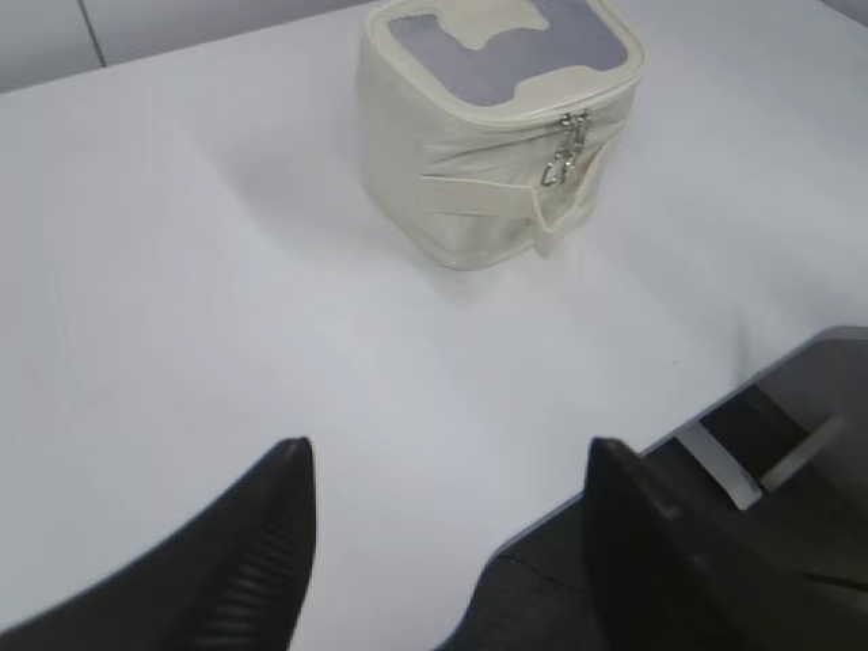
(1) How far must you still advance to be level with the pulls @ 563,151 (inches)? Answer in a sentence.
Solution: To be level with the pulls @ 563,151, the gripper must still advance 13.4 in.
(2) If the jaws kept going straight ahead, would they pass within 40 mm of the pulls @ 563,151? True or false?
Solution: false
